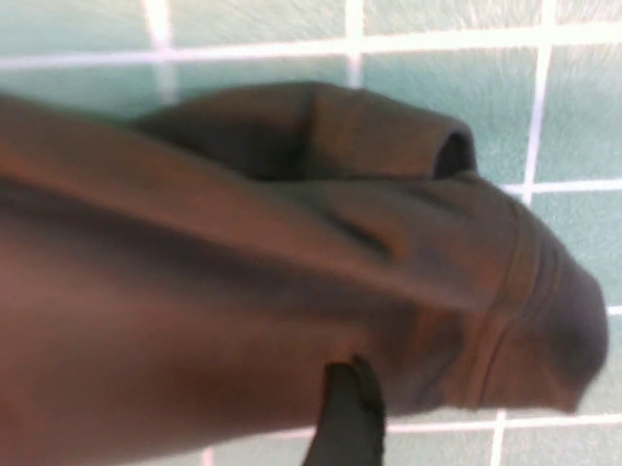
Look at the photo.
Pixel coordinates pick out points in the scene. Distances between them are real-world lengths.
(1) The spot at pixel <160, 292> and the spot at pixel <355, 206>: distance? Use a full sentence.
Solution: The real-world distance between the spot at pixel <160, 292> and the spot at pixel <355, 206> is approximately 5.3 cm.
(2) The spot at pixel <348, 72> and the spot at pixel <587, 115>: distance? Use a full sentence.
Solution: The real-world distance between the spot at pixel <348, 72> and the spot at pixel <587, 115> is approximately 6.4 cm.
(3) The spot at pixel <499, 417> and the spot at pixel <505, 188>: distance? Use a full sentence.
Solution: The real-world distance between the spot at pixel <499, 417> and the spot at pixel <505, 188> is approximately 7.8 cm.
